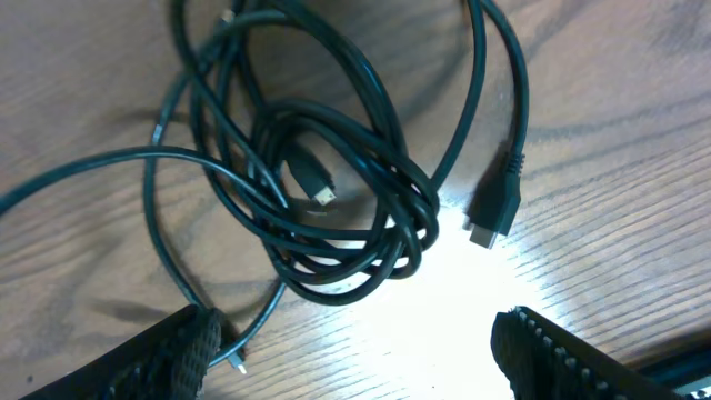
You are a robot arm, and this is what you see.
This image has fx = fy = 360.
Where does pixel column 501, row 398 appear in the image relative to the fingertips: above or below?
Pixel column 501, row 398 appears below the fingertips in the image.
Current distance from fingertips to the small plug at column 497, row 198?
My estimate: 4.9 in.
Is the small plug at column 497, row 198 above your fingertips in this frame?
Yes.
